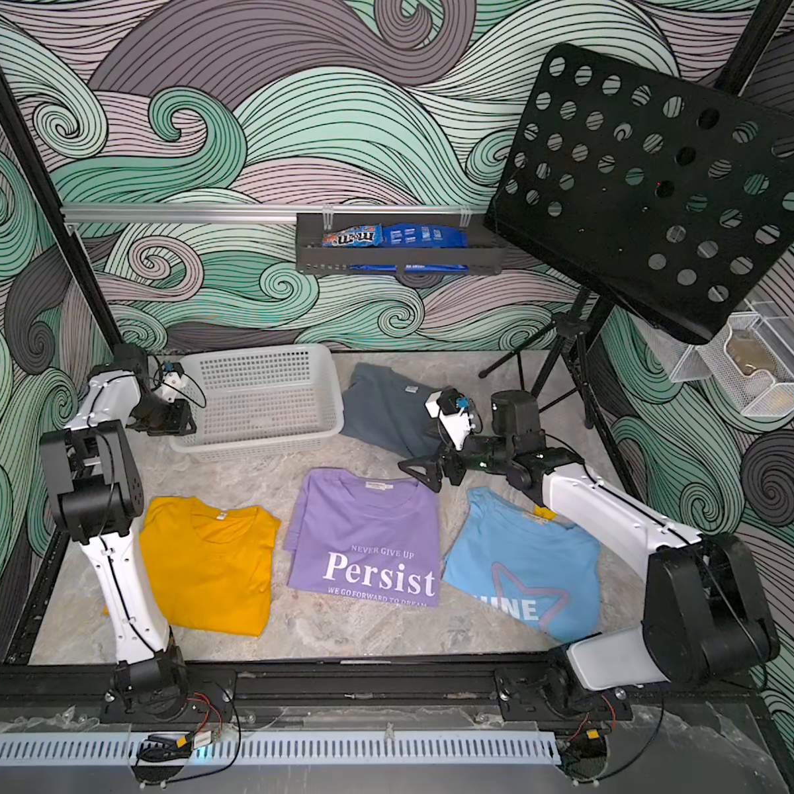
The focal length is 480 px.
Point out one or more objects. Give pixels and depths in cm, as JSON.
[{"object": "blue candy packet", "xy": [413, 235], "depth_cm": 93.6}, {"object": "black perforated music stand", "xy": [638, 184], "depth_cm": 66.0}]
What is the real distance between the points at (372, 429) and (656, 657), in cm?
64.7
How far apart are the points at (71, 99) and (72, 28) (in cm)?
10.7
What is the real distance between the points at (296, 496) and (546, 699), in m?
0.534
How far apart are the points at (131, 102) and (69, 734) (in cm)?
101.2
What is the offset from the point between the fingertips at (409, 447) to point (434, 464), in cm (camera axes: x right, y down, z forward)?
2.1, 1.5, -10.3
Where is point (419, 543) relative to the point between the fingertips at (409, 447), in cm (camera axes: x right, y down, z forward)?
2.8, 18.7, 5.6
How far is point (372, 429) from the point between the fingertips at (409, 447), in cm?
21.0
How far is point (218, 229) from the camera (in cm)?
102.9
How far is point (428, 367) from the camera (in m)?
1.214
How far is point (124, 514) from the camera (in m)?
0.583
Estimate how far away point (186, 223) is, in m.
1.008
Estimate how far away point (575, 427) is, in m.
1.091
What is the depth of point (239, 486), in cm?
99.0
